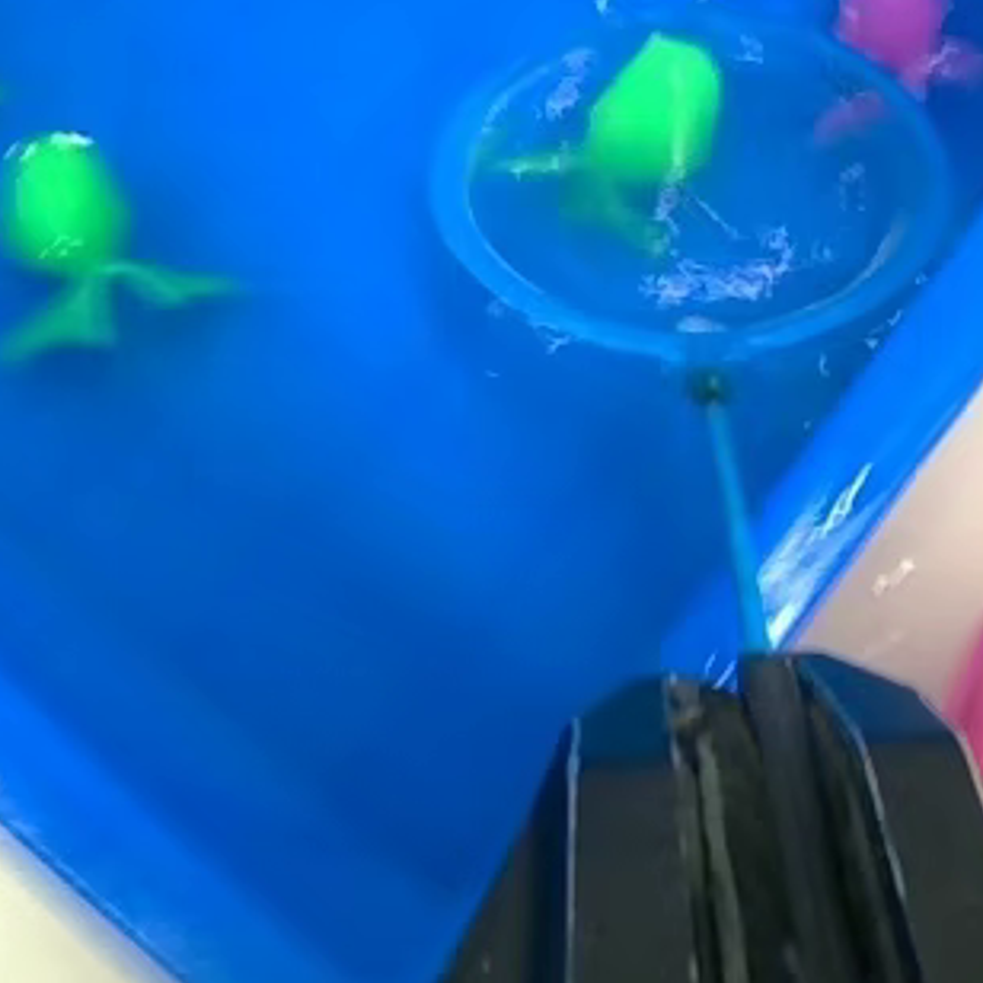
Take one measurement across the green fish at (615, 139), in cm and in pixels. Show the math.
Actual size ≈ 3.0 cm
Edges: (578, 214), (667, 37)
Size in pixels = √((667 - 578)² + (214 - 37)²) = 198 px
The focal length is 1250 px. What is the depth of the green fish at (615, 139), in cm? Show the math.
Depth = focal length · actual size / size in pixels = 1250 · 3.0 / 198 = 18.9 cm
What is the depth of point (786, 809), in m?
0.072
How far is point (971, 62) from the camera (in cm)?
20.9
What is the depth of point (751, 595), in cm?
11.4
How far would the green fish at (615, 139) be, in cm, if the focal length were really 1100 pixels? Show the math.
Depth = focal length · actual size / size in pixels = 1100 · 3.0 / 198 = 16.7 cm
